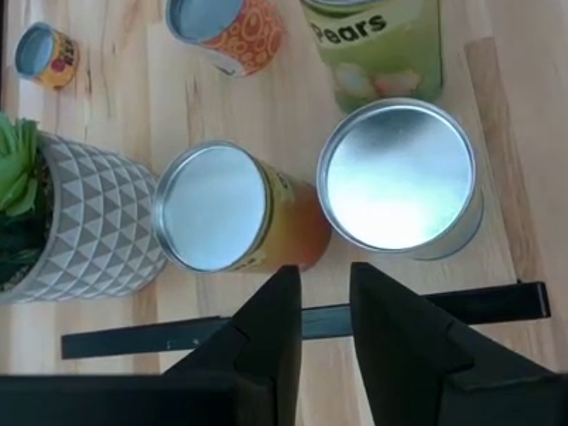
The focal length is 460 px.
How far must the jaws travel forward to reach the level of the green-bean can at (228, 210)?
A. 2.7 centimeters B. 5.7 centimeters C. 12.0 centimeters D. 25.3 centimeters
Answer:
C.
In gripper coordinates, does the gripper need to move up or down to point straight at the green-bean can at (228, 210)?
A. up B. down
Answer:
B.
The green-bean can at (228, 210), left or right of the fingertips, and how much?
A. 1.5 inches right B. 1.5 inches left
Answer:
B.
